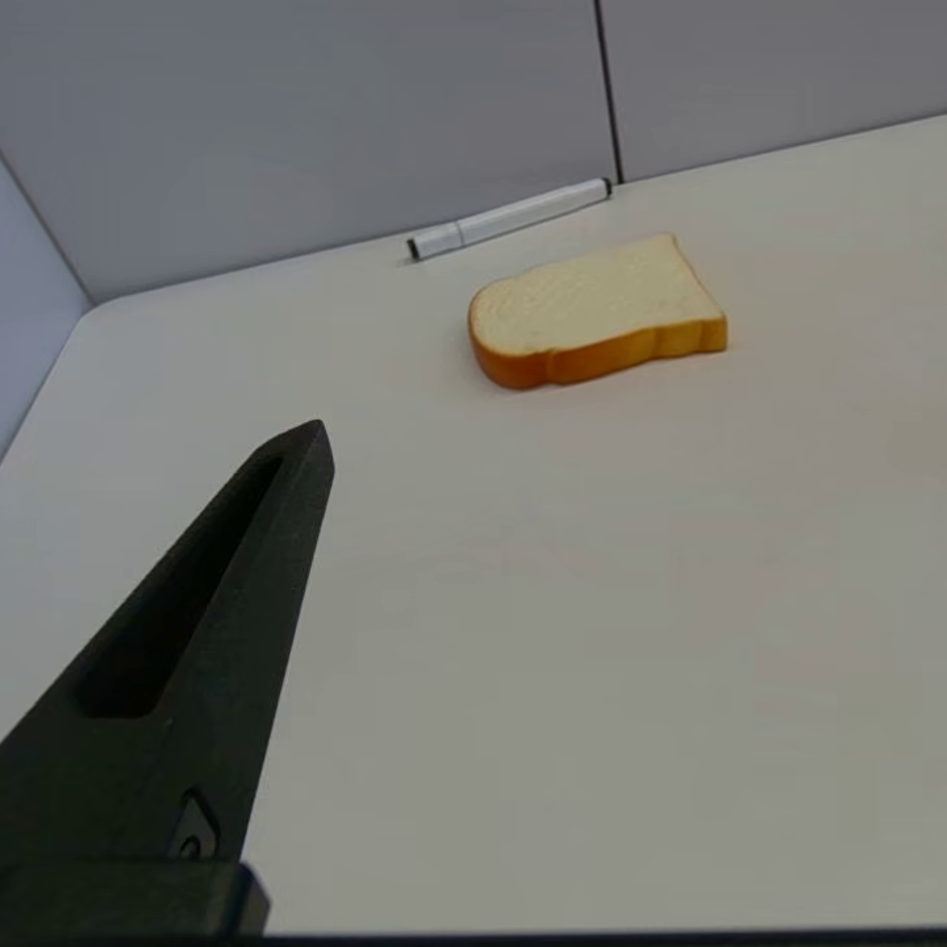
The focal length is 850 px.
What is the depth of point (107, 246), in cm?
60.6
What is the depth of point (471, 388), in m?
0.467
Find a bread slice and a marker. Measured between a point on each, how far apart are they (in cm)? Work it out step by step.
Bread slice: at (605, 311), depth ≈ 46.5 cm
Marker: at (559, 201), depth ≈ 61.0 cm
Difference in the image plane ≈ 11.3 cm
Depth difference = 61.0 - 46.5 = 14.5 cm
Total distance = √(difference in the image plane² + depth difference²) = √(11.3² + 14.5²) = 18.4 cm
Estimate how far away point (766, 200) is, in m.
0.581
